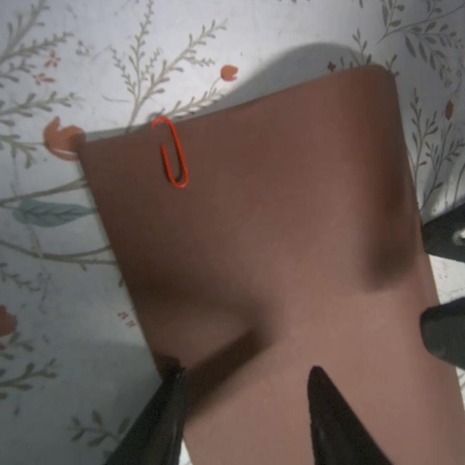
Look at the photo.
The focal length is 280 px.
<question>From the camera's view, the space between the orange paperclip and the brown document lies on which side of the orange paperclip, left or right?</question>
<answer>Right</answer>
<question>Suppose a haze effect is added that grows stronger toward the bottom of the picture; which of the brown document or the orange paperclip looks hazier?</question>
<answer>The brown document</answer>
<question>A cursor meant for the orange paperclip was placed on the brown document by mistake. Which direction, as seen in this photo, corrects it: right or left?</question>
<answer>Left</answer>
